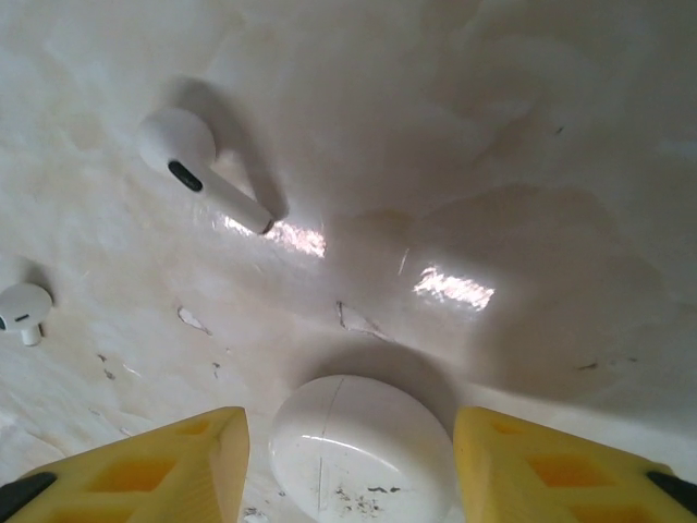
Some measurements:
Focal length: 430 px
<question>What lateral correction lines the TCP up with the white earbud near (25,302), in cm? A rough figure will do.</question>
<answer>10 to the left</answer>
<question>How far ahead of your fingertips is the white earbud near (25,302), counting only the way the gripper faces, in cm? A rough figure will do.</question>
<answer>5</answer>
